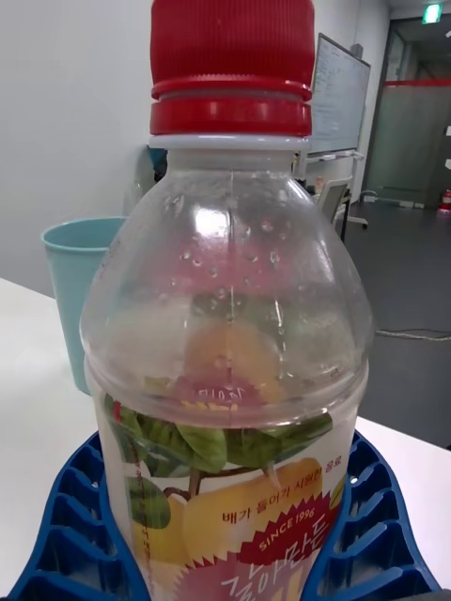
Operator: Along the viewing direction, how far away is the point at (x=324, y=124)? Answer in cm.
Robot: I'd say 339.2 cm.
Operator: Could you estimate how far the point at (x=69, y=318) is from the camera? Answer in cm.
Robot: It's 47.1 cm away.
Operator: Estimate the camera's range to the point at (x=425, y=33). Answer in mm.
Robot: It's 5340 mm away.
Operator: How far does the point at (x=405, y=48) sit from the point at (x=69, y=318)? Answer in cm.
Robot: About 711.0 cm.
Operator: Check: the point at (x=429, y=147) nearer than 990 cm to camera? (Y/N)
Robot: Y.
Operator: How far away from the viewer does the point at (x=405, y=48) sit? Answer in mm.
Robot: That's 5574 mm.
